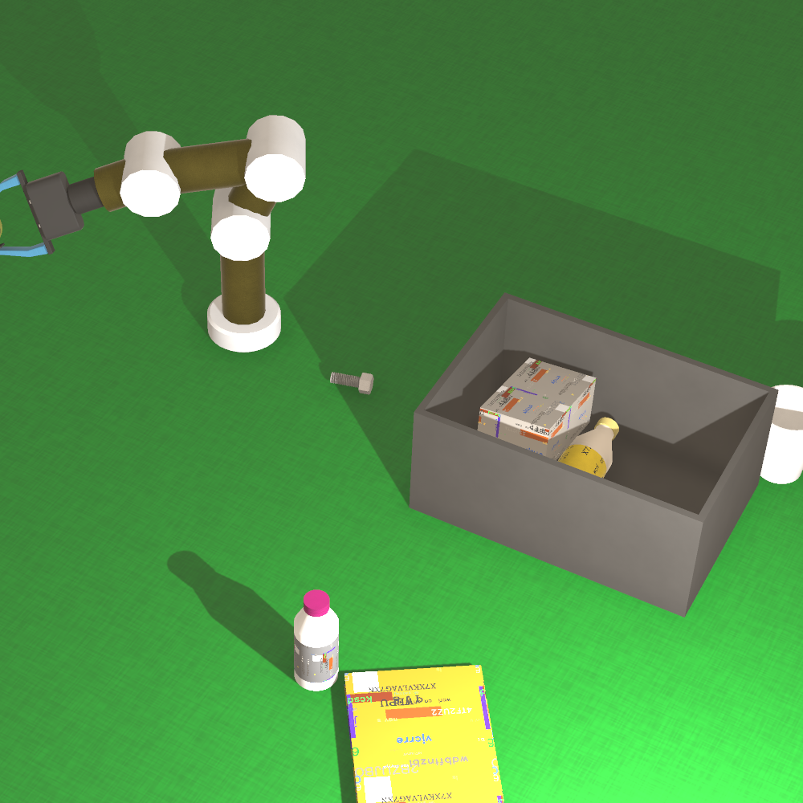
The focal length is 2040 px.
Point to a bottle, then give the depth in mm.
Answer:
[315,642], 2333 mm

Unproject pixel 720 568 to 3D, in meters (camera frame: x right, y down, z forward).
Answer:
(0.400, 0.210, 2.554)

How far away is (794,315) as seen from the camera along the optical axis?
291.2 cm

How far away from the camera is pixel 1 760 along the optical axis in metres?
2.31

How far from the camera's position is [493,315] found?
2633 millimetres

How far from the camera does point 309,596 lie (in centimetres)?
232.4

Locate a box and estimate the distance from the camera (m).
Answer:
[540, 408], 2.563 m

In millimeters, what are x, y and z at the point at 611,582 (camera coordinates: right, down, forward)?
(260, 224, 2518)

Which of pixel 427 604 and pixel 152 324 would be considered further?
pixel 152 324

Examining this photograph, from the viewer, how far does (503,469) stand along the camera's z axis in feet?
8.15

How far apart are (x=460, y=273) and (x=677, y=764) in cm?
89.8

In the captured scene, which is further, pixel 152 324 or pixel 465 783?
pixel 152 324

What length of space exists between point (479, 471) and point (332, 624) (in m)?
0.30

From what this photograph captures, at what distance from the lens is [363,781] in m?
2.27

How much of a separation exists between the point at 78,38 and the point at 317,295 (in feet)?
2.50

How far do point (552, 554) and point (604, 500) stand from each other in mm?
138

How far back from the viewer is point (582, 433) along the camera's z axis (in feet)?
8.92

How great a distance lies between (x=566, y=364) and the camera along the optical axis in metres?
2.68
